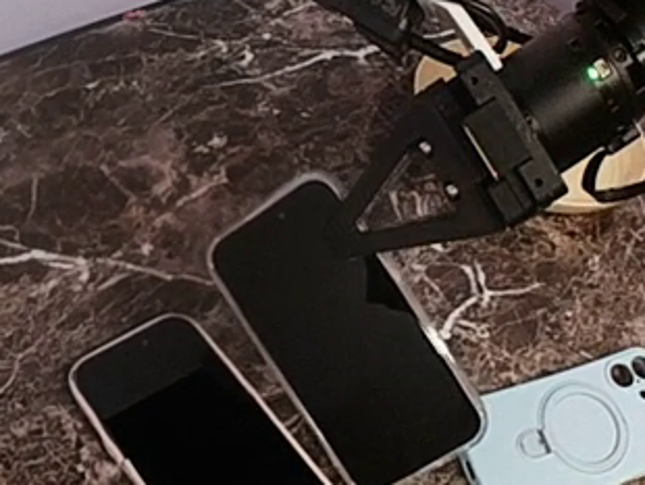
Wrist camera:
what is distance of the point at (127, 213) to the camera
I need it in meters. Roughly 0.433 meters from the viewpoint.
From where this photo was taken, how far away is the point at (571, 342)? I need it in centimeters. That's 43.0 centimeters.
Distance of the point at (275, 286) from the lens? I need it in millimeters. It's about 329 millimeters away.
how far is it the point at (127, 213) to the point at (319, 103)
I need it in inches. They're about 7.2 inches apart.
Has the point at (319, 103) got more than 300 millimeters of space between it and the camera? yes
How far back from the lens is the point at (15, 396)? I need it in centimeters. About 33.7 centimeters from the camera.
